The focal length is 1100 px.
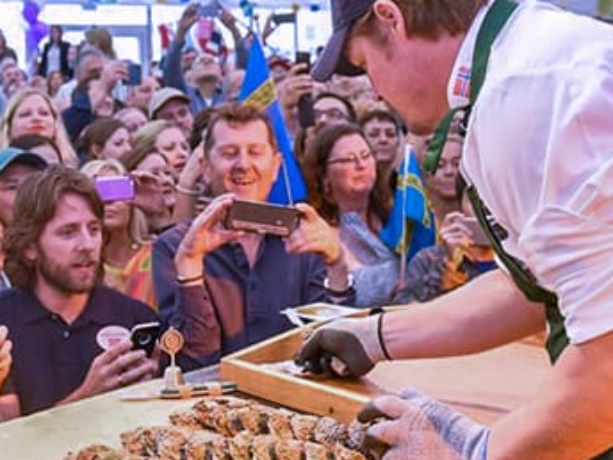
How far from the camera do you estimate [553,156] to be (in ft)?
4.03

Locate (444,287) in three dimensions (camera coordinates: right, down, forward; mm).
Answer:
(414, 174, 3320)

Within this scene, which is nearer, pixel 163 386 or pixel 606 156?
pixel 606 156

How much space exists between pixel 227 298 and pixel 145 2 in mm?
9060

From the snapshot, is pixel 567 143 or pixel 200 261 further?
pixel 200 261

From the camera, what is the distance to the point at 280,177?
3.80 metres

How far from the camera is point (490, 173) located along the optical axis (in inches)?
51.6

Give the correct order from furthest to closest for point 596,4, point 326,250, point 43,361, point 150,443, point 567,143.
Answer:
1. point 596,4
2. point 326,250
3. point 43,361
4. point 150,443
5. point 567,143

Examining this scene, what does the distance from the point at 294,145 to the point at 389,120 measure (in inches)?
19.3

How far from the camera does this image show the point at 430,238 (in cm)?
412

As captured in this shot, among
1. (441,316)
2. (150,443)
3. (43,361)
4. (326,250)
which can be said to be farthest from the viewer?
(326,250)

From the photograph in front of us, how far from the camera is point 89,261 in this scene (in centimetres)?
282

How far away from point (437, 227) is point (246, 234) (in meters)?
1.01

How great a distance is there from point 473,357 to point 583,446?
2.55 ft

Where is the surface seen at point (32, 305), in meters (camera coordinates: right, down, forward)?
(-0.68, 0.19, 2.74)

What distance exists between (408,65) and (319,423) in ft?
1.78

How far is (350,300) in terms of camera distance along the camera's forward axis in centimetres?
330

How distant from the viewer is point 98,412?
5.95 feet

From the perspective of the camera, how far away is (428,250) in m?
3.46

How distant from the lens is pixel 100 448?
1.53 m

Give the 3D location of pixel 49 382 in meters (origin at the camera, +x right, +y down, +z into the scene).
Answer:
(-0.62, 0.37, 2.63)

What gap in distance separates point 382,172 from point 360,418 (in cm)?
298

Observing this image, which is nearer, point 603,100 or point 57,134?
point 603,100
